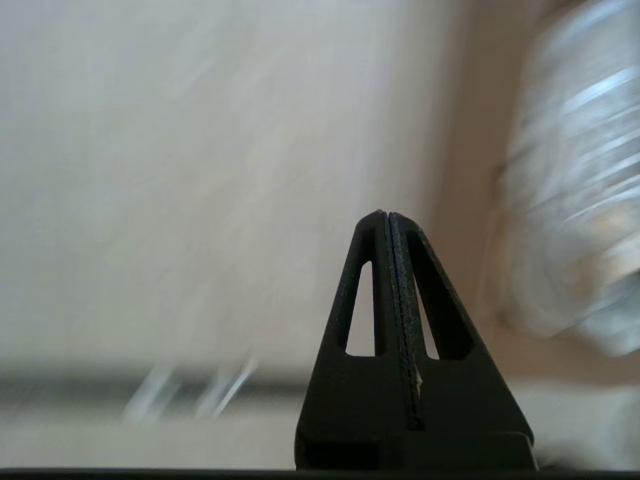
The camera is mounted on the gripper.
The real-world distance between the spot at pixel (373, 111) and the spot at pixel (67, 173) is approximately 0.25 m.
Seen from the camera, the spot at pixel (307, 239) lies at a depth of 0.39 m.
The distance from the spot at pixel (405, 160) to the spot at pixel (307, 239) is 0.11 m.
The camera sees the spot at pixel (405, 160) at a depth of 0.38 m.
